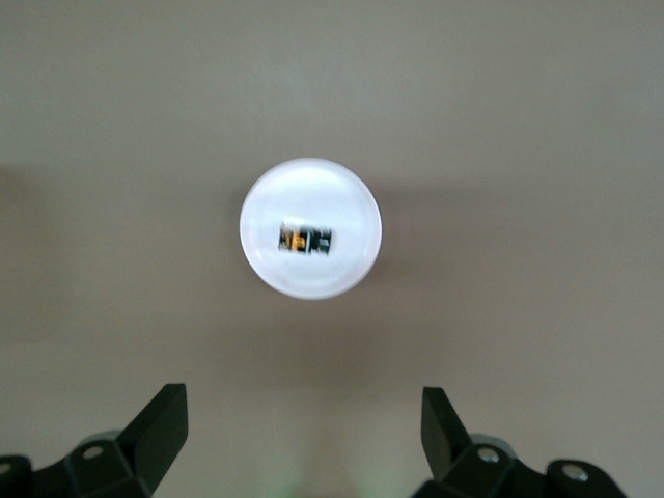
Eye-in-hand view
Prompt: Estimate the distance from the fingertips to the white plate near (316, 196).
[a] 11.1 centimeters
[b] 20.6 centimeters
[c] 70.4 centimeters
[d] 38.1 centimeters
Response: d

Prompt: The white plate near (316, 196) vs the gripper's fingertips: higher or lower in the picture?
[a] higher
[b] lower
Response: a

